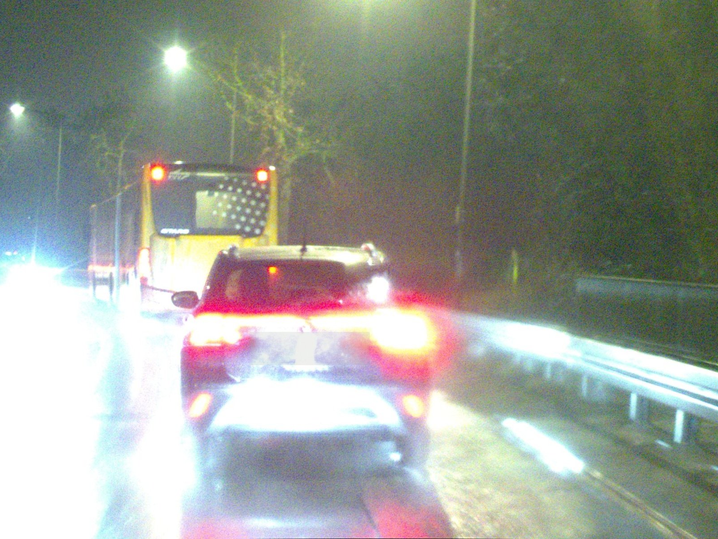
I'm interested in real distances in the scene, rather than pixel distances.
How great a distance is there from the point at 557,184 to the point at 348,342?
1815 cm

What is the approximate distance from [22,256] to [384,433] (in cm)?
2640

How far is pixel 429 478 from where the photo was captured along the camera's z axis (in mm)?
9735

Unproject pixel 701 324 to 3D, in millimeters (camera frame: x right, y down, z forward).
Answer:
(4318, 684, 19343)

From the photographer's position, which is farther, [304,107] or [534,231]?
[304,107]

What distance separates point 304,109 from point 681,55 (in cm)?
2019

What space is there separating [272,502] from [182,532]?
0.91 meters

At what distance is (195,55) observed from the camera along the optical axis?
131ft

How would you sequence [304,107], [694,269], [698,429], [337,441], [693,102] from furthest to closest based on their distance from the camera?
[304,107] → [694,269] → [693,102] → [698,429] → [337,441]

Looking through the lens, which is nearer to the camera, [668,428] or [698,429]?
[698,429]

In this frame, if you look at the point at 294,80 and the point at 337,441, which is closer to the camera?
the point at 337,441

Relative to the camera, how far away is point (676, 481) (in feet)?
31.5

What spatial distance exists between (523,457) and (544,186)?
2102 centimetres

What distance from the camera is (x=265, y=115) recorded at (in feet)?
132

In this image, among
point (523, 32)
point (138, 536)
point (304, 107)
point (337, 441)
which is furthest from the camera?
point (304, 107)

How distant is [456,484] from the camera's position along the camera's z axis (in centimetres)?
994

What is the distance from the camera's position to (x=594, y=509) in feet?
29.0

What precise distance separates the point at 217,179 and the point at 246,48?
14.1 m

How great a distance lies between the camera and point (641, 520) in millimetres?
8589

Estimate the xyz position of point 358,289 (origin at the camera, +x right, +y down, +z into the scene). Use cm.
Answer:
(0, 12, 964)

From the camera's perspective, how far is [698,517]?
8.38m

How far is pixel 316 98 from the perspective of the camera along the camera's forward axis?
4122cm

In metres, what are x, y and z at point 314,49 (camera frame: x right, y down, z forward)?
(-1.16, -5.74, 40.39)
